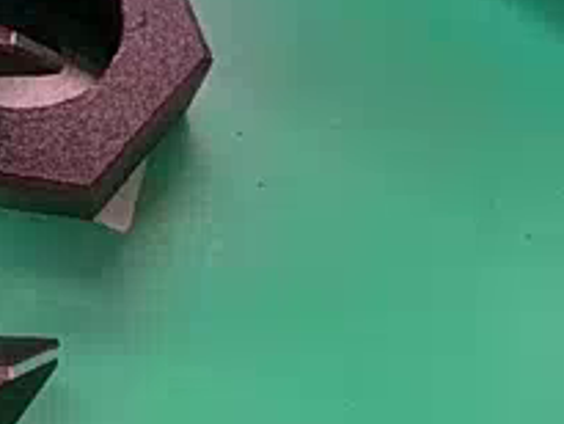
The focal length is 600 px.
Query: The nut at (152, 23) — depth? A rough figure will do.
Result: 143 millimeters
Query: Give me the depth of the surface at (526, 406). A rough figure will do.
Result: 238 millimeters
Query: Range to the surface at (246, 279)? A rough figure will do.
Result: 209 millimeters
Query: I need to know which is nearer the camera, the surface at (133, 191) or the surface at (474, 356).
Result: the surface at (133, 191)
Query: What is the depth value of the surface at (361, 422)? A rough figure will do.
Result: 215 millimeters
Query: Need depth of the surface at (378, 169) from the camera. A rough figure will do.
Result: 232 millimeters
Query: Tell me if the surface at (304, 359) is nearer to the camera than 160 millimeters.
Result: nope
